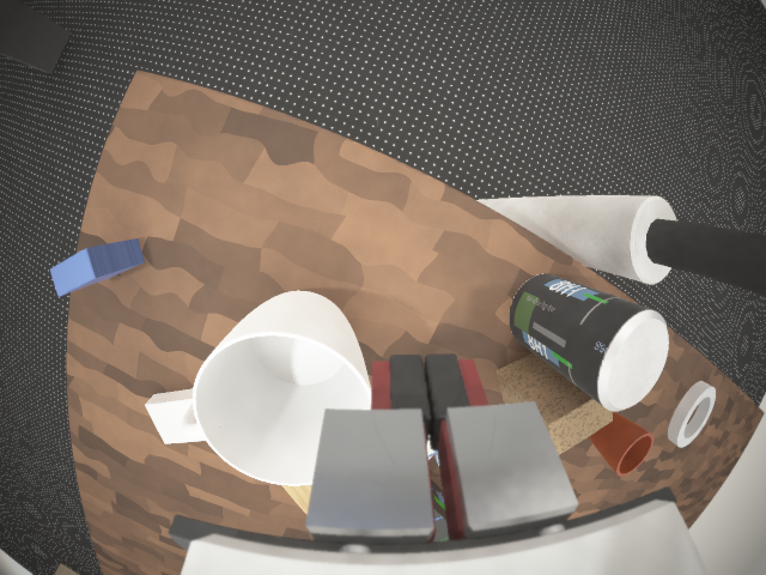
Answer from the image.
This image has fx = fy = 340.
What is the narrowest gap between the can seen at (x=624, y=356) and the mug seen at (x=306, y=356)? 122 millimetres.
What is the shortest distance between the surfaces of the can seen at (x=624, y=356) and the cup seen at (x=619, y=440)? 114 millimetres.
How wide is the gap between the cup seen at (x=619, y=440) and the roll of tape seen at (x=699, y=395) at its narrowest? 187 millimetres.
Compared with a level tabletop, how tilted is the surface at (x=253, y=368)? 83°.
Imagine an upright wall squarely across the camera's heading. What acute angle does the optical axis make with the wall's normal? 75°.
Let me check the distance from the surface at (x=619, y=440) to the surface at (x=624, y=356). 177 millimetres.
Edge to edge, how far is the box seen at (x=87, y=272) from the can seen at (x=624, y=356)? 297 millimetres.
